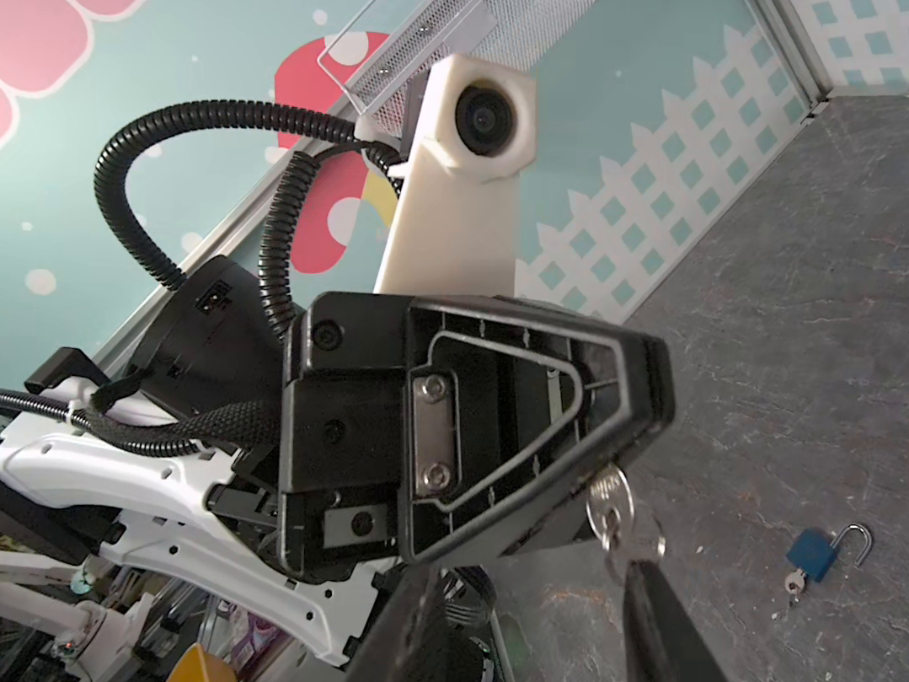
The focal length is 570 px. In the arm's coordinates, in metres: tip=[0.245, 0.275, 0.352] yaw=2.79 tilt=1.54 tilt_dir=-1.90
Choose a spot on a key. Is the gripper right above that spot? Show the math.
Key: at (609, 502)
Going straight down, the gripper lands: below the picture
Gap right in the picture ~ 0.008 m
Gap up in the picture ~ 0.027 m
Picture right, in the arm's axes = (cos(yaw), sin(yaw)) = (cos(2.79), sin(2.79)) = (-0.939, 0.344)
Picture up, in the arm's axes = (-sin(yaw), cos(yaw)) = (-0.344, -0.939)
Move = gap right * picture right + gap up * picture up = 0.008 * (-0.939, 0.344) + 0.027 * (-0.344, -0.939) = (-0.017, -0.023) m
Goal = tip + move = (0.245, 0.275) + (-0.017, -0.023) = (0.228, 0.252) m
Distance to move = sqrt((-0.017)**2 + (-0.023)**2) = 0.029 m
Lined up (within 0.02 m)? 0.029 >= 0.02, so no
